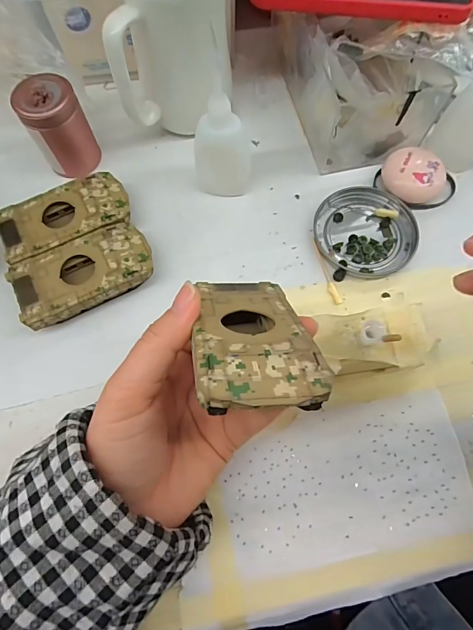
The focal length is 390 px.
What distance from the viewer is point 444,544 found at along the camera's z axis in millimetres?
235

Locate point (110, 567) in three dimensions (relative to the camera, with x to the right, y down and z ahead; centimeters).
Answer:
(-5.0, 10.0, 15.4)

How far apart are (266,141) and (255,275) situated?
5.29 inches

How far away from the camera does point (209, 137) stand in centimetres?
27.9

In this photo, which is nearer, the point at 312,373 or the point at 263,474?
the point at 312,373

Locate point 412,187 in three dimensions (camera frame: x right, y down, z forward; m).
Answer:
(0.138, -0.101, 0.306)

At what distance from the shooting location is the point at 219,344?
156mm

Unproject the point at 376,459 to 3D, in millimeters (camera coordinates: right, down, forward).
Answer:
(91, 94, 252)

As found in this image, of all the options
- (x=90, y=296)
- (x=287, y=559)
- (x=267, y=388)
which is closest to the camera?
(x=267, y=388)

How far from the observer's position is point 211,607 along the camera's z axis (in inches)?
8.81

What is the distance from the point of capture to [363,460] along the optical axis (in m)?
0.252

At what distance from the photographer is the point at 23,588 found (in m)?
0.146

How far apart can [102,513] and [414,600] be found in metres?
0.366

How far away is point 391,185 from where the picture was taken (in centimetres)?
31.3

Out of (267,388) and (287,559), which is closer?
(267,388)

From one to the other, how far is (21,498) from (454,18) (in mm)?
410

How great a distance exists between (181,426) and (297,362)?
88mm

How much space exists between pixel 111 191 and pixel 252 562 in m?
0.277

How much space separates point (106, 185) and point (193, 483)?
0.232 m

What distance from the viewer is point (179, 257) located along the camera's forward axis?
0.308 metres

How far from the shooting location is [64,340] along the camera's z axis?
284mm

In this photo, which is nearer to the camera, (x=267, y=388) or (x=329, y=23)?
(x=267, y=388)

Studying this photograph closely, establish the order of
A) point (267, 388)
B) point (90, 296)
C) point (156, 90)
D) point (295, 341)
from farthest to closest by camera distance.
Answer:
point (156, 90) > point (90, 296) > point (295, 341) > point (267, 388)
